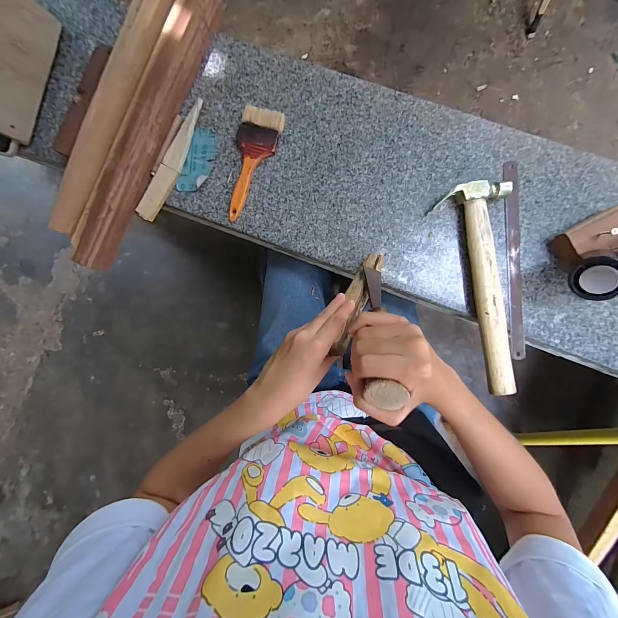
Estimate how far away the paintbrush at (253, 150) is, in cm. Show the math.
Edge pixels: (267, 108), (230, 222)
True size across the line of sight ≈ 19.4 cm
Apparent size = √((267 − 230)² + (222 − 108)²) = 120 px
Focal length ≈ 290 px
Distance from the camera = focal length × true size ÷ apparent size = 290 × 19.4 ÷ 120 = 46.9 cm
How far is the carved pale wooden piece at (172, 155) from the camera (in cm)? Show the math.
Edge pixels: (203, 100), (142, 218)
True size across the line of sight ≈ 22.1 cm
Apparent size = √((203 − 142)² + (218 − 100)²) = 133 px
Distance from the camera = focal length × true size ÷ apparent size = 290 × 22.1 ÷ 133 = 48.2 cm
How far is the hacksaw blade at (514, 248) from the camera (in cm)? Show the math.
Edge pixels: (510, 160), (518, 360)
True size across the line of sight ≈ 31.3 cm
Apparent size = √((518 − 510)² + (360 − 160)²) = 200 px
Distance from the camera = focal length × true size ÷ apparent size = 290 × 31.3 ÷ 200 = 45.4 cm
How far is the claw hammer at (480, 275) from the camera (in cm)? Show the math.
Edge pixels: (487, 180), (491, 393)
True size across the line of sight ≈ 32.2 cm
Apparent size = √((491 − 487)² + (393 − 180)²) = 213 px
Distance from the camera = focal length × true size ÷ apparent size = 290 × 32.2 ÷ 213 = 43.8 cm
